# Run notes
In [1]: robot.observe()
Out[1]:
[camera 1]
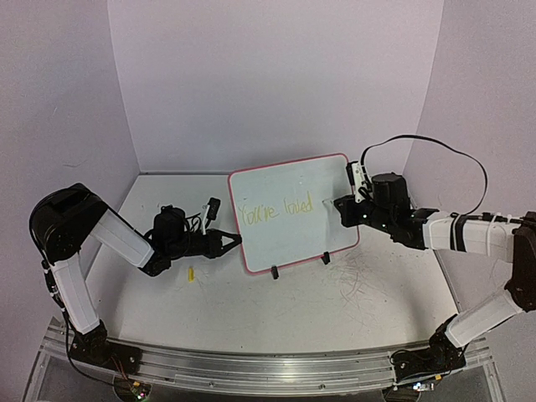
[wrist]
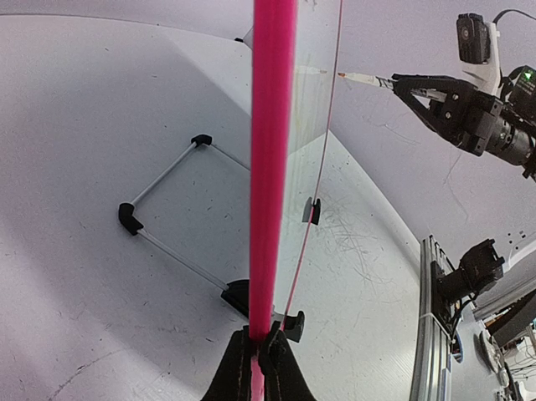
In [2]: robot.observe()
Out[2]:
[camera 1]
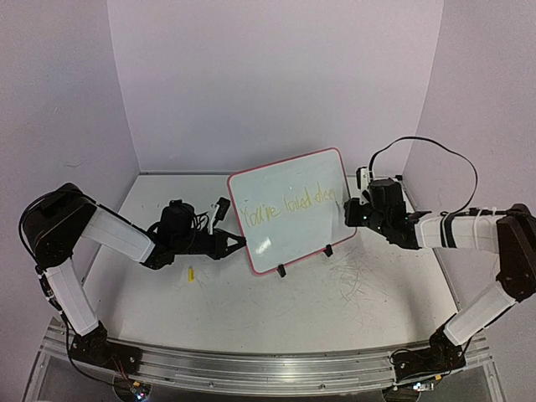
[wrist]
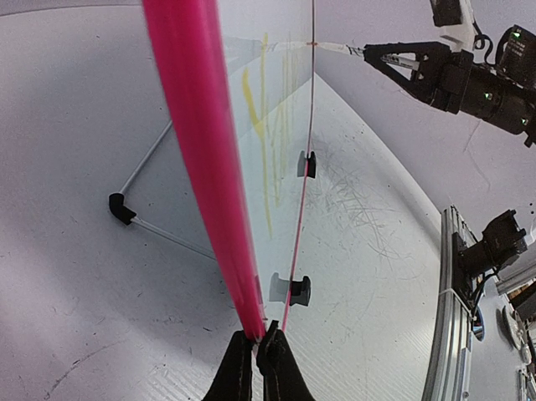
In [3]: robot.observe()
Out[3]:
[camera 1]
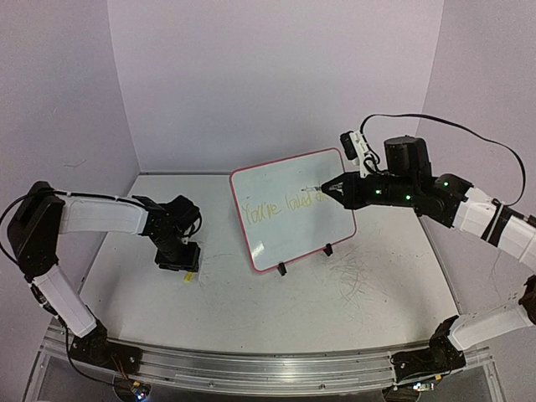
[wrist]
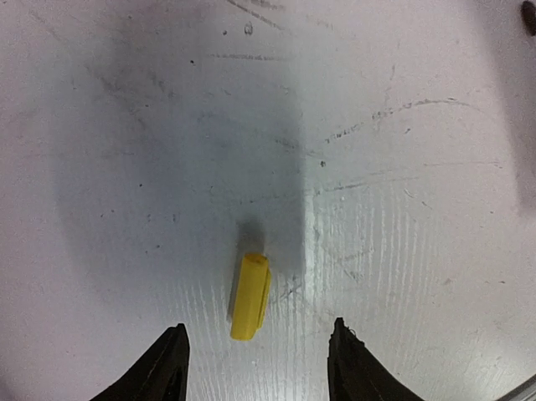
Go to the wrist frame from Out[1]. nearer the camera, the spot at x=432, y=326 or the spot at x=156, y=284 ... The spot at x=156, y=284
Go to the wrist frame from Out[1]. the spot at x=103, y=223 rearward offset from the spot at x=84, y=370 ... 0.065 m
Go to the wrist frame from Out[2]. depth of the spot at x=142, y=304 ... 0.166 m
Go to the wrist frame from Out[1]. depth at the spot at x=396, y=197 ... 0.671 m
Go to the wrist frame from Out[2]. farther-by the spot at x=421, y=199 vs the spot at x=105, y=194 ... 0.376 m
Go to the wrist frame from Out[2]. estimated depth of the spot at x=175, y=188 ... 0.233 m
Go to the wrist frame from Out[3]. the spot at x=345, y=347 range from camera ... 0.076 m
